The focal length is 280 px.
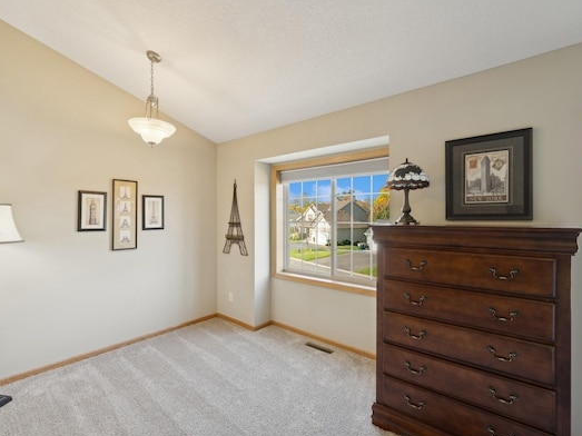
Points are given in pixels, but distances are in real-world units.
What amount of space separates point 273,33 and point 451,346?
244 cm

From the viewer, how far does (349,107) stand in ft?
9.29

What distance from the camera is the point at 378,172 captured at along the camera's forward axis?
3024mm

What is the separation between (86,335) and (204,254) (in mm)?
1596

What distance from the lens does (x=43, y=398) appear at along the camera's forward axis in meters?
2.18

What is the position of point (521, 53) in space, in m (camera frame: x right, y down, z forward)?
(1.54, -1.11, 1.98)

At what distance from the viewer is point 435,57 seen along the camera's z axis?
6.90 feet

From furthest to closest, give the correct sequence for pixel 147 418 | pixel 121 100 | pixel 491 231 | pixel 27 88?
1. pixel 121 100
2. pixel 27 88
3. pixel 147 418
4. pixel 491 231

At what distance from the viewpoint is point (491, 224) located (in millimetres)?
2111

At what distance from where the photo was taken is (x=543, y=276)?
1506 mm

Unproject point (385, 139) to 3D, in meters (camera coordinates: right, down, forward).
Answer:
(0.90, -0.75, 2.74)

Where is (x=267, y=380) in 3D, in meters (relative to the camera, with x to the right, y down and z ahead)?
(-0.22, 1.47, 2.54)

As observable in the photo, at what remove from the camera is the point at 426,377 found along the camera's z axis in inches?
72.0

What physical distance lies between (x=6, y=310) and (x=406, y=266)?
337 centimetres

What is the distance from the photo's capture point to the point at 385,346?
199 cm

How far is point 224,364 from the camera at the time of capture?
2794 millimetres

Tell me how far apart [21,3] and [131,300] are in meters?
2.92

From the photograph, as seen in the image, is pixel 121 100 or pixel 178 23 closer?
pixel 178 23

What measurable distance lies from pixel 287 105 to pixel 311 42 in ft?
2.77

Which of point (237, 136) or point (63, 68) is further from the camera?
point (237, 136)

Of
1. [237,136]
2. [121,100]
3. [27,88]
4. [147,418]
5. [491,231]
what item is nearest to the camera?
[491,231]

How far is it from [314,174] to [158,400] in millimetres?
2757

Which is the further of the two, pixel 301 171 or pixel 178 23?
pixel 301 171
